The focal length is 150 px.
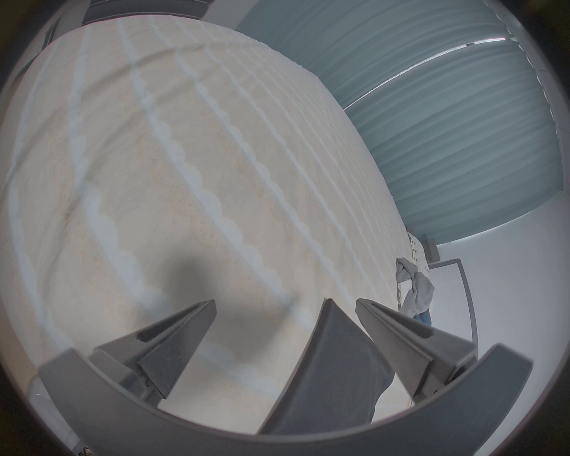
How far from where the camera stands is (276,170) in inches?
7.31

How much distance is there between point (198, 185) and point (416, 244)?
154.3 cm

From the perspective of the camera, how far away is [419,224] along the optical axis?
1.334 metres

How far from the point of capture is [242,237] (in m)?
0.130

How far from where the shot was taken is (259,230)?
14.4 centimetres

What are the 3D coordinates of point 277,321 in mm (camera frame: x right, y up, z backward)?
(-6, -85, -127)

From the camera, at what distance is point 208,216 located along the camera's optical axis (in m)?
0.115

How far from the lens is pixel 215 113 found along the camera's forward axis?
0.474ft

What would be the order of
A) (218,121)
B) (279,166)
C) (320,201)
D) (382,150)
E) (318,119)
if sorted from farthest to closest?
(382,150) > (318,119) > (320,201) > (279,166) > (218,121)

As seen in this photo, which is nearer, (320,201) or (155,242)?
(155,242)

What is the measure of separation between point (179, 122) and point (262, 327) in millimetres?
205

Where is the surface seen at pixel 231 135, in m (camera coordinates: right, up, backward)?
(-0.059, 0.104, -0.153)

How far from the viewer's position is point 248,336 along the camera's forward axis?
0.345ft

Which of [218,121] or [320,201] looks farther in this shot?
[320,201]

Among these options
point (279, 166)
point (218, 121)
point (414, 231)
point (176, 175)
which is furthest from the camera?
point (414, 231)

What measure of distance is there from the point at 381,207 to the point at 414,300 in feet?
1.246

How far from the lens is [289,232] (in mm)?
170

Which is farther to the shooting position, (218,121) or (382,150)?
(382,150)

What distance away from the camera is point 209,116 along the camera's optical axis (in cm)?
13.8

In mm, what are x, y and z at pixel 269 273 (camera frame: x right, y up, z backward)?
(-13, -42, -138)

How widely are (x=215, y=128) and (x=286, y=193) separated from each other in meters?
0.111

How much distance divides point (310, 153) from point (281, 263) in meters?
0.211

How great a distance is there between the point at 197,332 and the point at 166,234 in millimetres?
66
